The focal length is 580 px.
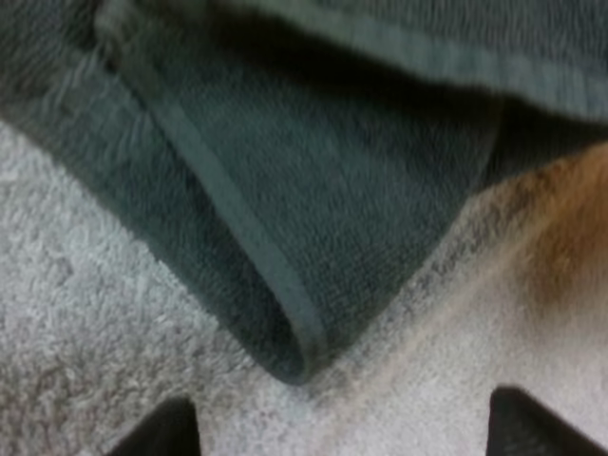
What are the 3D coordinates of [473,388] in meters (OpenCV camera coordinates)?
(0.056, 0.053, 0.205)

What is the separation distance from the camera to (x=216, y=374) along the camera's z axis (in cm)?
14.8

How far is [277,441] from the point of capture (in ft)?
0.516

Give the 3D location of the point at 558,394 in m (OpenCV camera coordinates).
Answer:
(0.098, 0.063, 0.235)

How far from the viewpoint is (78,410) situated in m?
0.128

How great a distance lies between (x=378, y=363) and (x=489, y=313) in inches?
2.28

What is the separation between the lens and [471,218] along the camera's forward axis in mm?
215

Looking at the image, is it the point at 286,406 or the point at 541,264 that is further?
the point at 541,264

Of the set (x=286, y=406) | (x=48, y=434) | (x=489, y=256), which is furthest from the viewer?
(x=489, y=256)

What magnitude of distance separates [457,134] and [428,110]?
0.013 m

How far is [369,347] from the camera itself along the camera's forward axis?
0.180m

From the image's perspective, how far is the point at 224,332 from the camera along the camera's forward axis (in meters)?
0.151

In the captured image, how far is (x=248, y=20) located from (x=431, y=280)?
0.103m

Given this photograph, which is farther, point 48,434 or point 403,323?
point 403,323

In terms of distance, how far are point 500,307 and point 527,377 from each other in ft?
0.100

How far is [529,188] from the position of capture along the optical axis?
0.239 metres

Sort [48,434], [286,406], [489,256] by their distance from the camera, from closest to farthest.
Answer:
[48,434] → [286,406] → [489,256]

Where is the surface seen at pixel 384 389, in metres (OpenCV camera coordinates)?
(0.022, 0.047, 0.181)

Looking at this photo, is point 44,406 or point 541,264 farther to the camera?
point 541,264

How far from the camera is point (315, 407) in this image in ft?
0.544

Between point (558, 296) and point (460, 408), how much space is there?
0.075 m

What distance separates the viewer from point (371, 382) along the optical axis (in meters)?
0.179

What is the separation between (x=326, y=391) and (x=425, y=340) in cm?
4.4
